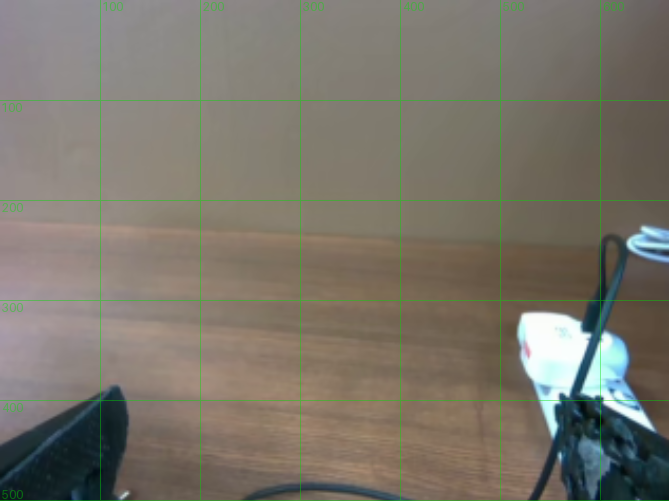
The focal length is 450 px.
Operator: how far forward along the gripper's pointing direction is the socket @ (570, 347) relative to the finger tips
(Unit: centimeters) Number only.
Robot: 19.6
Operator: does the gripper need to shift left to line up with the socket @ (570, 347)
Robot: No
